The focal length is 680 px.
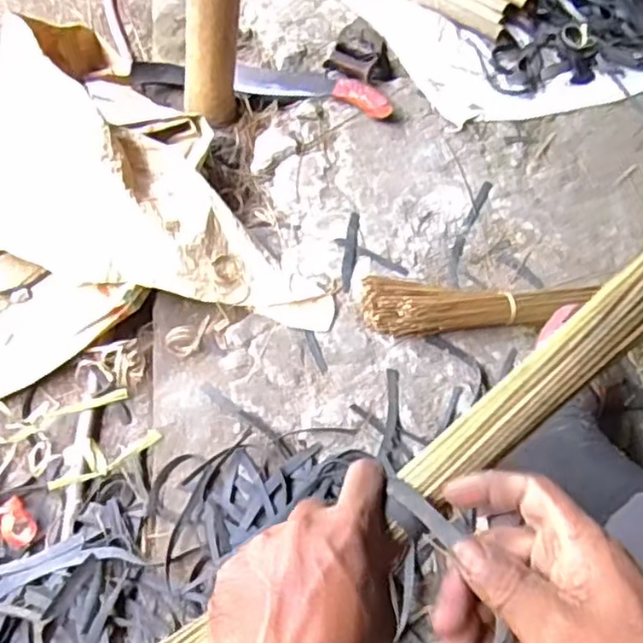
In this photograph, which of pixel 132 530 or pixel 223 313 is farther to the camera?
pixel 223 313

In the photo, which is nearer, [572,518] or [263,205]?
[572,518]

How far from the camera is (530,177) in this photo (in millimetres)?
1107

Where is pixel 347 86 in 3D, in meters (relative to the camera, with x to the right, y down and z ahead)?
(0.043, -0.390, 1.123)

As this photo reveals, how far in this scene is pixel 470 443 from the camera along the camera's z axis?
1.286 feet

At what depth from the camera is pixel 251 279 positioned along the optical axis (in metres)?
0.932

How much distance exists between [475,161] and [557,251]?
0.661 feet

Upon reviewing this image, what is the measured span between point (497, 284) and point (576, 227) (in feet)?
0.643

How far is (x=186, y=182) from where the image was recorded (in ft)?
3.075

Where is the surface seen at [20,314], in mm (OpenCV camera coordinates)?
(-437, -11, 985)

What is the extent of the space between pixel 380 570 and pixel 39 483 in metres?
0.642

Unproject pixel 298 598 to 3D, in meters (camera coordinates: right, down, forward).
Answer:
(-0.011, 0.135, 0.330)

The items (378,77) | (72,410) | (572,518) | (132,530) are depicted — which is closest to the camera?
(572,518)

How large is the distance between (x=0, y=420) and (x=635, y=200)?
1.025 m

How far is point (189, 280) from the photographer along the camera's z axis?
90.3 centimetres

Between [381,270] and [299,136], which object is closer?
[381,270]

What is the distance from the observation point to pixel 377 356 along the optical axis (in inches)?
35.44

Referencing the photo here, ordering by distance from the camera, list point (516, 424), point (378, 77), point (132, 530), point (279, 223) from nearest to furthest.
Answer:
point (516, 424) → point (132, 530) → point (279, 223) → point (378, 77)

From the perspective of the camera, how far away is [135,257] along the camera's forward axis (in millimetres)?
907

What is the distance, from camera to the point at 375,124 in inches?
43.86

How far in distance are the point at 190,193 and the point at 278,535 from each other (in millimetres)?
658

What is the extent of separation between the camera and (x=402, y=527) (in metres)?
0.376

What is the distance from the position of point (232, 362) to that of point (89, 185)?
0.980 feet
